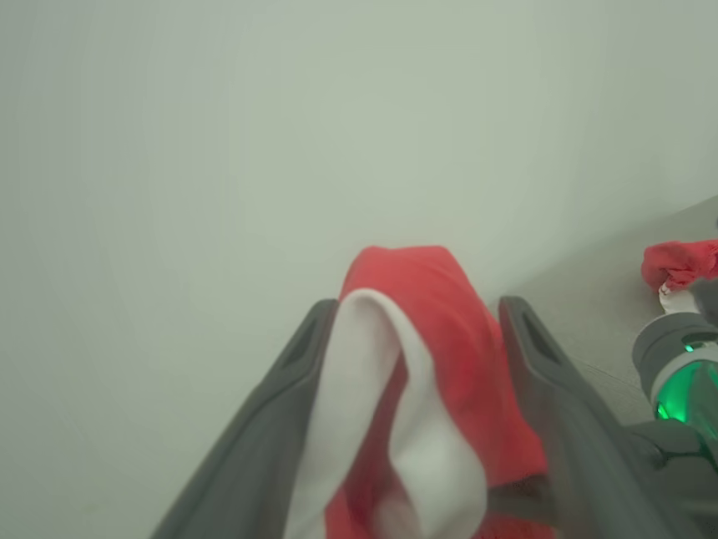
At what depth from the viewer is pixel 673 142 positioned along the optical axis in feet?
3.618

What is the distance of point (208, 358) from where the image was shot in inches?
25.68

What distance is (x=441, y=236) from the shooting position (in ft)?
2.586

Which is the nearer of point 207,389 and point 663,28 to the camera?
point 207,389

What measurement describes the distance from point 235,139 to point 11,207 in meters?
0.257

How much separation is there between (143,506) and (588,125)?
1.152m

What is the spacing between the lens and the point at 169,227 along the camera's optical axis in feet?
1.899

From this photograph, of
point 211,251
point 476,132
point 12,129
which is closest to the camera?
point 12,129

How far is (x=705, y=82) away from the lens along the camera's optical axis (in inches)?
43.09

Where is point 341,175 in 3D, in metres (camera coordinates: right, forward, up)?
(-0.025, 0.663, 0.149)

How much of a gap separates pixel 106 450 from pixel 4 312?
234 mm

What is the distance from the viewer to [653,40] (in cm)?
90.9

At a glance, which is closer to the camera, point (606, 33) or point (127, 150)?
point (127, 150)

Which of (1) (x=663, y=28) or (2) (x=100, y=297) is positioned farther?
(1) (x=663, y=28)

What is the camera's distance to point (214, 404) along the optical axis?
677 mm

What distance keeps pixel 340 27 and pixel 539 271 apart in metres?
0.696

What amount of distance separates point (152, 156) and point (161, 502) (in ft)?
1.711

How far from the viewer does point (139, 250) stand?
0.571 meters

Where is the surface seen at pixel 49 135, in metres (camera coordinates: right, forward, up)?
(-0.339, 0.498, 0.147)

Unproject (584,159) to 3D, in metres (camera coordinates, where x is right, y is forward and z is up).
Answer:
(0.548, 0.923, 0.272)

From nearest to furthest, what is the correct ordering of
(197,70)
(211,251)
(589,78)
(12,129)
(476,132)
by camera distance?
(12,129), (197,70), (211,251), (476,132), (589,78)

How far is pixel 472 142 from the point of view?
0.756 m

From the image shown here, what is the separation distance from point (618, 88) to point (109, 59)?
1017 millimetres
